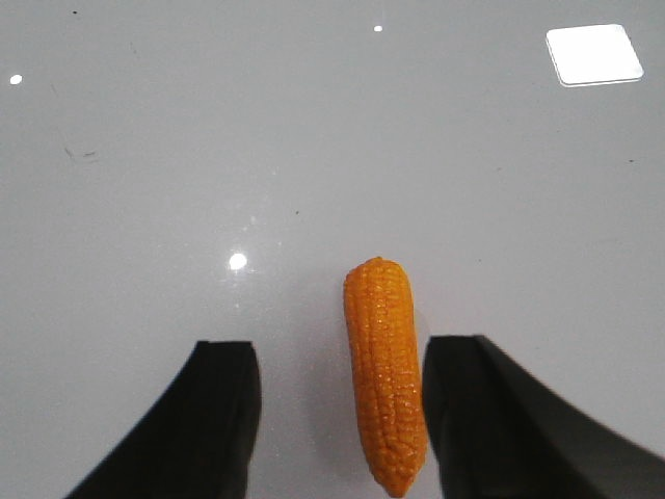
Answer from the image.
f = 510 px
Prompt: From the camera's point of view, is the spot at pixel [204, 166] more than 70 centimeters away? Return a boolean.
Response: False

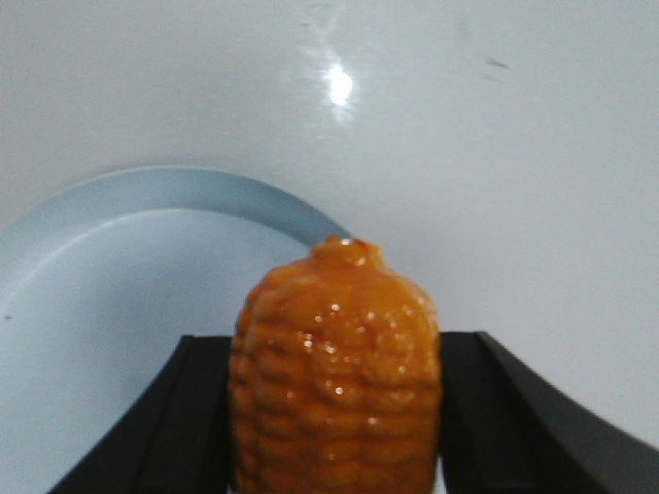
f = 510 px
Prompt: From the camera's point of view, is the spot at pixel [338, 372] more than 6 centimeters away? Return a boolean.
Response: True

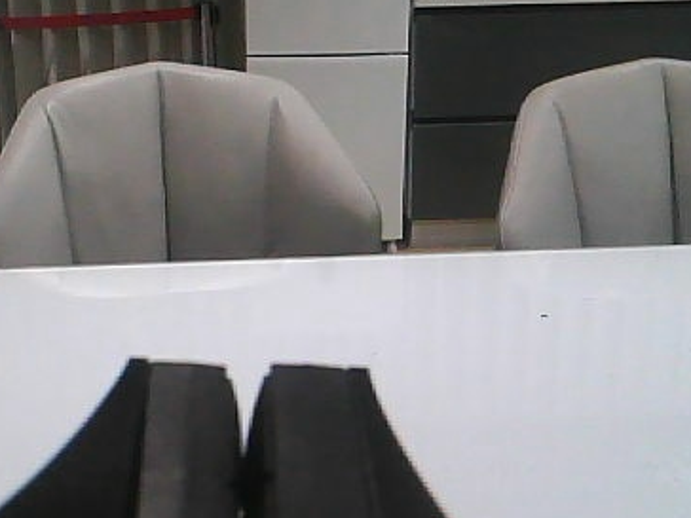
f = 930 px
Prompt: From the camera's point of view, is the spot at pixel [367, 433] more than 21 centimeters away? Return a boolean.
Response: False

